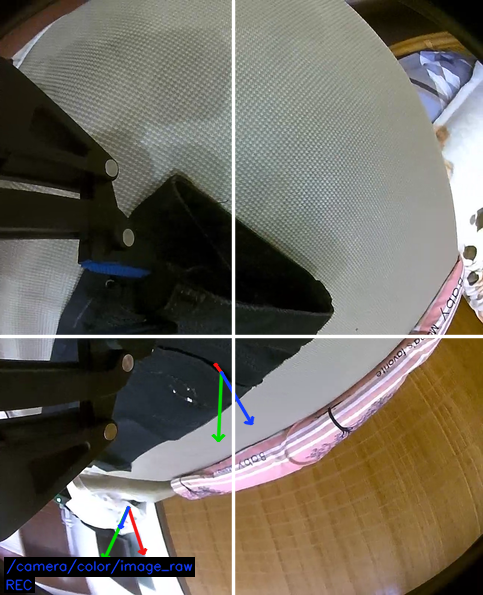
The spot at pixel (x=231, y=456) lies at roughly 52.7 cm from the camera.
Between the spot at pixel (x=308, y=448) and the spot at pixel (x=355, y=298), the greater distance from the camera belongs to the spot at pixel (x=308, y=448).
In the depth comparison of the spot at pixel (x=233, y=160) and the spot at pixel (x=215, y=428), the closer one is the spot at pixel (x=233, y=160).
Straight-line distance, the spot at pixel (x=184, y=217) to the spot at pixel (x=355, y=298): 21.5 cm.
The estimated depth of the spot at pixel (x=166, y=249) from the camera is 14.6 cm.
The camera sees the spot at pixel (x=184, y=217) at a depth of 13.7 cm.
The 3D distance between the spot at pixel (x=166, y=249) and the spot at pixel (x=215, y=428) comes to 35.3 cm.
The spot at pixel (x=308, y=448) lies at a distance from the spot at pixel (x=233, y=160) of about 52.1 cm.
